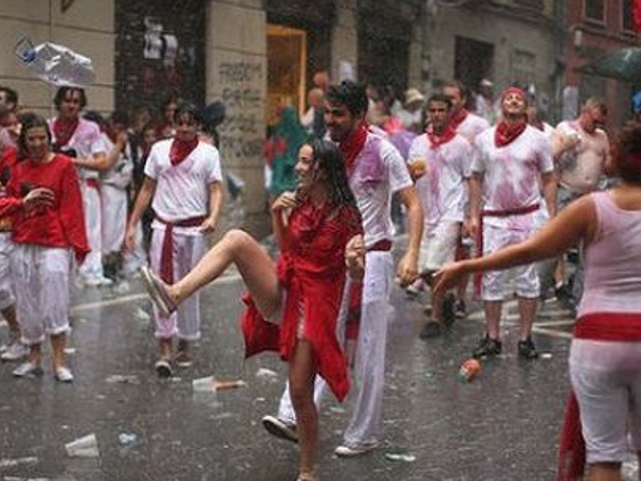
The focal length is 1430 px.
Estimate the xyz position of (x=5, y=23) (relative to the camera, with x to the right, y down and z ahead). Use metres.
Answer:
(-3.91, -2.70, 17.77)

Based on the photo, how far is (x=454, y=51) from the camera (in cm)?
3082

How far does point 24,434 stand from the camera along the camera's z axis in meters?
7.56

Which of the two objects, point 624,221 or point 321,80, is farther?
point 321,80

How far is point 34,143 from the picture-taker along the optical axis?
9125mm

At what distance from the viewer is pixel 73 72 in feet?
37.5

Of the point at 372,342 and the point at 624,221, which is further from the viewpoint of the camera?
the point at 372,342

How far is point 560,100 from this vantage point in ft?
114

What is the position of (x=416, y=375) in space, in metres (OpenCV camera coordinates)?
(0.65, 0.91, 9.64)

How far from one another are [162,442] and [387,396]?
6.27ft

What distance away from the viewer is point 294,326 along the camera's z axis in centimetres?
652

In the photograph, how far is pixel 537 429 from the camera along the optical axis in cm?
785

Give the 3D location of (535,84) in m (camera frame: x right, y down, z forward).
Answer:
(5.16, -3.73, 34.62)

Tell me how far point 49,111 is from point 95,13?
69.4 inches

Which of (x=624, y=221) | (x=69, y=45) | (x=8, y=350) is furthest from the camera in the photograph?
(x=69, y=45)

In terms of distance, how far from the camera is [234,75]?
23162mm

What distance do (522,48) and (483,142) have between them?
2391cm

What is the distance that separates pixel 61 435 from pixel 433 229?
553cm

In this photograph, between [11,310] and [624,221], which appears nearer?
[624,221]

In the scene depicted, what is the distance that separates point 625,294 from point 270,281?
203 cm

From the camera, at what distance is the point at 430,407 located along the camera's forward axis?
8477 mm

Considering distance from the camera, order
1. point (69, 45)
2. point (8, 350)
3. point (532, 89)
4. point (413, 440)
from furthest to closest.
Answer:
point (532, 89), point (69, 45), point (8, 350), point (413, 440)

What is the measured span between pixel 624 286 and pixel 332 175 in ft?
6.39
